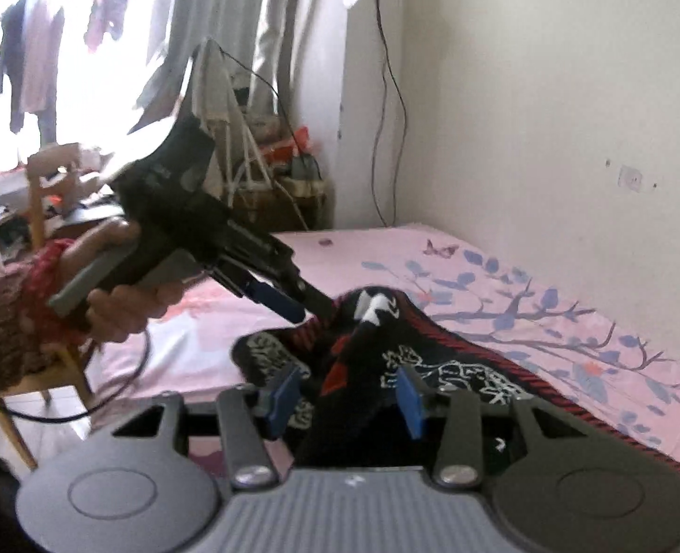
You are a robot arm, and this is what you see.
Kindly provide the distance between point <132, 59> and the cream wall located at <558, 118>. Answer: roughly 2012 mm
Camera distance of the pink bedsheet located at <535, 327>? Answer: Estimated at 391 mm.
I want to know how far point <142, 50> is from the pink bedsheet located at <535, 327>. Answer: 2125 mm or so.
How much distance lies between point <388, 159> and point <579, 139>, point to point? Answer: Best guess: 484 mm.
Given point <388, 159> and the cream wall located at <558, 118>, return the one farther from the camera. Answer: Farther: point <388, 159>
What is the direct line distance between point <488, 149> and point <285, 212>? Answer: Approximately 483 mm.
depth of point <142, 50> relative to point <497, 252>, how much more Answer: The gap is 809 mm.
